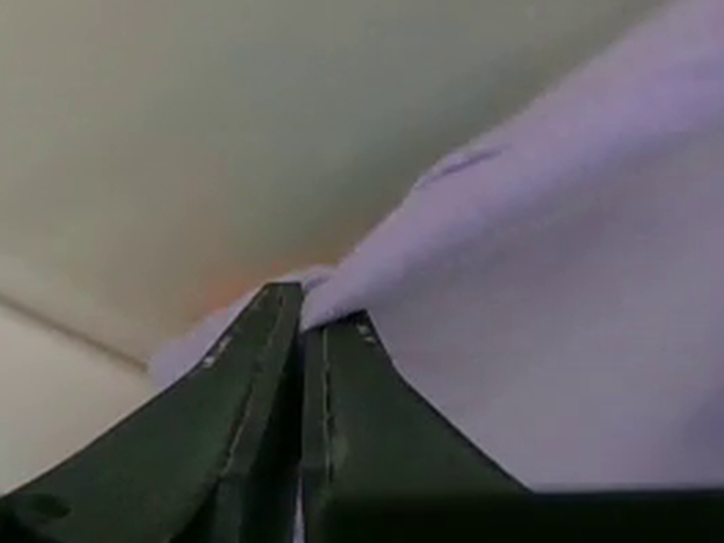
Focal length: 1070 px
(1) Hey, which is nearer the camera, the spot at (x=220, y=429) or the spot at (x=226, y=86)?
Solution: spot at (x=220, y=429)
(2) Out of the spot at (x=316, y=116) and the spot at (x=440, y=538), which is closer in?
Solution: spot at (x=440, y=538)
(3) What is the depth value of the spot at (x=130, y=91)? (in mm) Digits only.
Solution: 489
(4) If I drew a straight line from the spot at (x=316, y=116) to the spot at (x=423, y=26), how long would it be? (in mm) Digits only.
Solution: 78
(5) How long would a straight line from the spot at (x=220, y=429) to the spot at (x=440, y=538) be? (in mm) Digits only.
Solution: 61
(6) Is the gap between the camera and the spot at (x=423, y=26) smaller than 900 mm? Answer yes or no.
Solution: yes
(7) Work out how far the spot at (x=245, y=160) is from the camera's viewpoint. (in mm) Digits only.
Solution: 553
